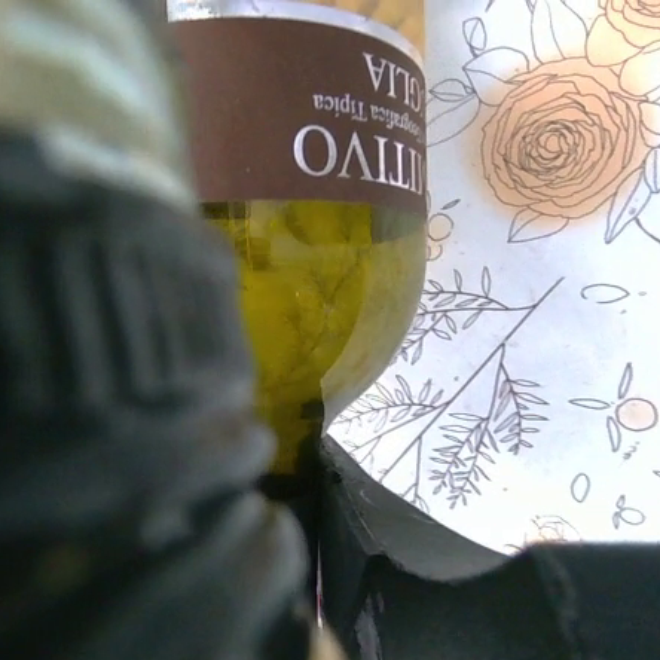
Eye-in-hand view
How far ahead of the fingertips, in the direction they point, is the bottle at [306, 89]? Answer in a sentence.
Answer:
The remaining forward travel before the fingers are even with the bottle at [306, 89] is 0.008 m.
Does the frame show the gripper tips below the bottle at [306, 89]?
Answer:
Yes.
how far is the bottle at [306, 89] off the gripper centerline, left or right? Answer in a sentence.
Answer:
The left/right displacement of the bottle at [306, 89] relative to the tool tip is 0.010 m right.
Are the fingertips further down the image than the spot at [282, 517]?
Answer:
No.
